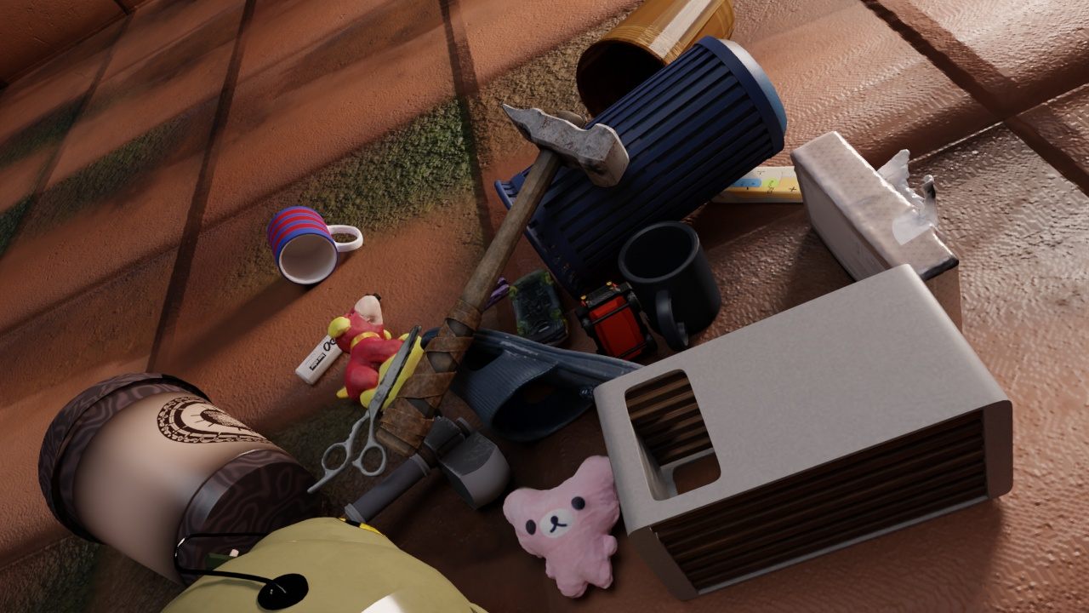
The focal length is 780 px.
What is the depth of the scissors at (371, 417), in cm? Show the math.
Edge pixels: (419, 334), (308, 493)
True size across the view ≈ 17.1 cm
Apparent size = sqrt((419 - 308)^2 + (493 - 334)^2) = 194 px
Distance from the camera = focal length * true size / apparent size = 780 * 17.1 / 194 = 68.8 cm
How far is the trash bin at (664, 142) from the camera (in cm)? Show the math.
Edge pixels: (533, 249), (766, 75)
True size across the view ≈ 27.3 cm
Apparent size = sqrt((766 - 533)^2 + (249 - 75)^2) = 291 px
Distance from the camera = focal length * true size / apparent size = 780 * 27.3 / 291 = 73.2 cm
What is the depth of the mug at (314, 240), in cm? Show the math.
Edge pixels: (268, 241), (363, 241)
True size across the view ≈ 12.2 cm
Apparent size = 363 - 268 = 95 px
Distance from the camera = focal length * true size / apparent size = 780 * 12.2 / 95 = 100.2 cm
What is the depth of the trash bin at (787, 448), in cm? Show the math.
Edge pixels: (623, 524), (1009, 398)
True size across the view ≈ 27.2 cm
Apparent size = sqrt((1009 - 623)^2 + (524 - 398)^2) = 406 px
Distance from the camera = focal length * true size / apparent size = 780 * 27.2 / 406 = 52.3 cm
